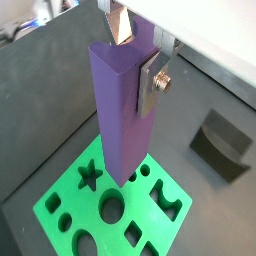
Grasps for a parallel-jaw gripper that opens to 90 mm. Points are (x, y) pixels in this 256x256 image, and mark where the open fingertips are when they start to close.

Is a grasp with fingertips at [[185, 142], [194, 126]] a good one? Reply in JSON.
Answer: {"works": false, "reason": "slips"}

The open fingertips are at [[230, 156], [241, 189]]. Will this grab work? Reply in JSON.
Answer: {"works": true}

